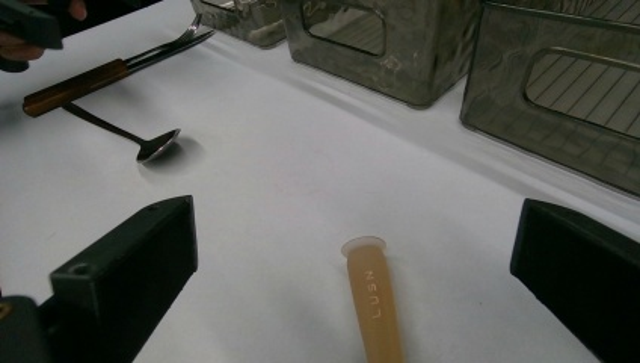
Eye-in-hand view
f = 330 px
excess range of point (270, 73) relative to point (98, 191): 7.3 centimetres
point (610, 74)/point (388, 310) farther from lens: point (610, 74)
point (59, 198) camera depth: 22.9 centimetres
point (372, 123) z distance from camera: 23.0 centimetres
